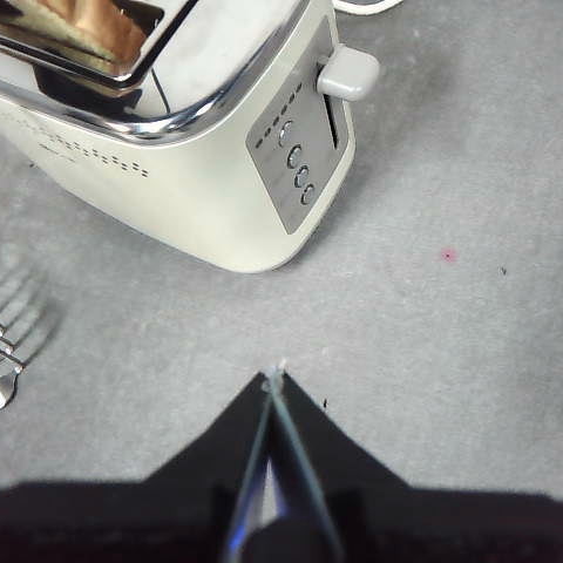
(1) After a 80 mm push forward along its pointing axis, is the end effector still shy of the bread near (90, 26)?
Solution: Yes
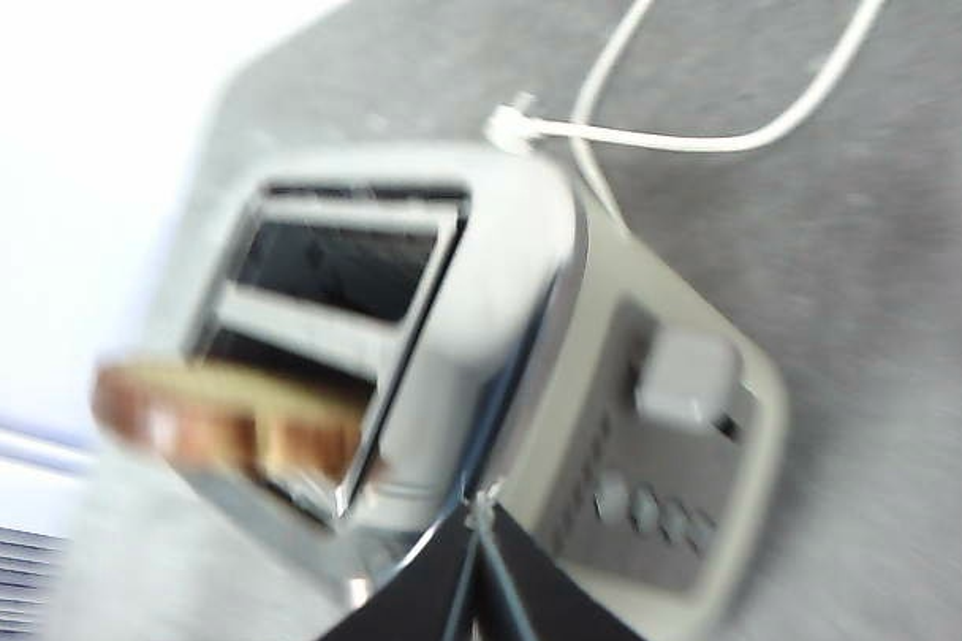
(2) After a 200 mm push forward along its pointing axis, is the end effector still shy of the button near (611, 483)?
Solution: No
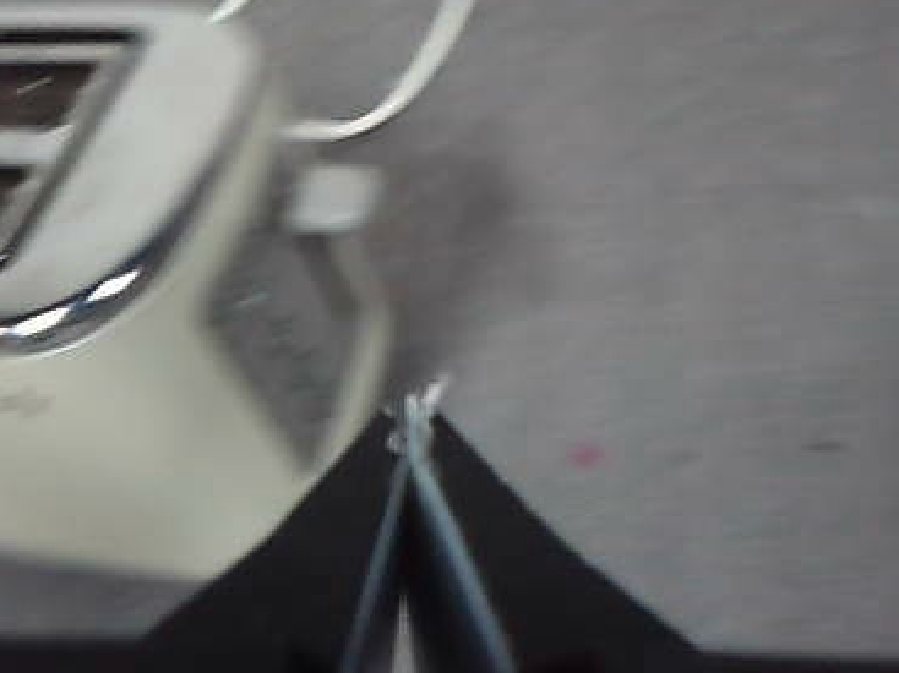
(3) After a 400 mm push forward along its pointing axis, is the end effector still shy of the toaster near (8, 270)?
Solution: No
